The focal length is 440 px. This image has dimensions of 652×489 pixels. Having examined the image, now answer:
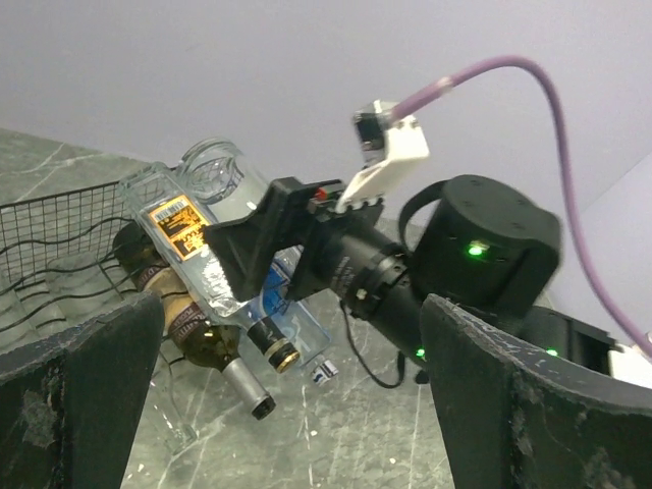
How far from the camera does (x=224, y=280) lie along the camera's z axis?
1.450ft

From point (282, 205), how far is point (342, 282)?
6.9cm

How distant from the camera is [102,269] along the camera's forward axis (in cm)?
57.0

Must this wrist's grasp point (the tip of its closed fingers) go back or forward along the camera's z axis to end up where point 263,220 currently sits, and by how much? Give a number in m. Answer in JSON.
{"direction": "forward", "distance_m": 0.144}

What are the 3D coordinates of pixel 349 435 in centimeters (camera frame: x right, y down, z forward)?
(3.1, 24.9, 57.1)

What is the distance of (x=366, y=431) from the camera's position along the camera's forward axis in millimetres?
584

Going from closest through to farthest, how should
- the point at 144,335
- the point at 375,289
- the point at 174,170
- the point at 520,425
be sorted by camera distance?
the point at 520,425 → the point at 144,335 → the point at 375,289 → the point at 174,170

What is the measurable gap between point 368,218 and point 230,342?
280mm

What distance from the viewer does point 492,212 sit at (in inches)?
9.20

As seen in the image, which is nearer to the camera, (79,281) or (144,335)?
(144,335)

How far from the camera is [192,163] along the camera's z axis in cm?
52.5

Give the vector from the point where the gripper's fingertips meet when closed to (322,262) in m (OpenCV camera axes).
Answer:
(0.009, -0.006, 0.159)

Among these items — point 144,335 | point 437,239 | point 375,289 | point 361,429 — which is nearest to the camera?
point 144,335

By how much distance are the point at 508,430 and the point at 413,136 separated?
231 mm

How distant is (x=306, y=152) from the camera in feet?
2.595

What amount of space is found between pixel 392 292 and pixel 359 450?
36.3 cm

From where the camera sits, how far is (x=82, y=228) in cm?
60.9

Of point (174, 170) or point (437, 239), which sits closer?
point (437, 239)

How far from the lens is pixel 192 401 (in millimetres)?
516

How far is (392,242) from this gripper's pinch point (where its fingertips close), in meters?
0.167

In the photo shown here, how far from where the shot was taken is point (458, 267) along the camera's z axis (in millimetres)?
240

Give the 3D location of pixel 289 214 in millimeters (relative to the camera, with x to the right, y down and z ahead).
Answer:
(-24, -19, 284)

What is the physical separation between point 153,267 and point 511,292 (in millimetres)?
422

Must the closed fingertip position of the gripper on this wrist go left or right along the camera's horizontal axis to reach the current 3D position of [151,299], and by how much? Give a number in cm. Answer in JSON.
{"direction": "left", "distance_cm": 4.2}

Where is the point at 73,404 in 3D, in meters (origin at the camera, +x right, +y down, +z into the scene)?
(-0.052, 0.033, 0.088)

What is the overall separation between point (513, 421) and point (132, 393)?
96 mm

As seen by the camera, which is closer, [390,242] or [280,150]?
[390,242]
